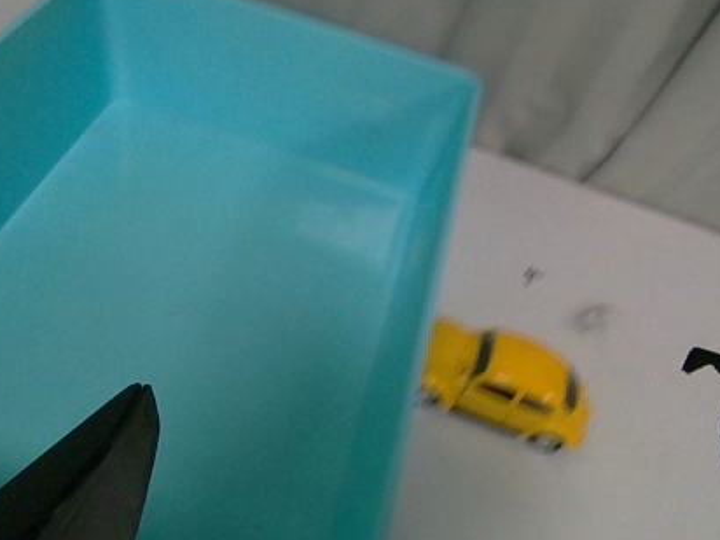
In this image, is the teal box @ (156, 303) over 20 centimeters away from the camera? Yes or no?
Yes
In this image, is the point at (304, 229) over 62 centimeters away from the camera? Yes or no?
No
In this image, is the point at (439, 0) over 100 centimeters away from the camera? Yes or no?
No
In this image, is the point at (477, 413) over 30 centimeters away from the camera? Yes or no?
Yes
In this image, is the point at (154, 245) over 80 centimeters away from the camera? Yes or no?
No
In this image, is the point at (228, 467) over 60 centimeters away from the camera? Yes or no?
No
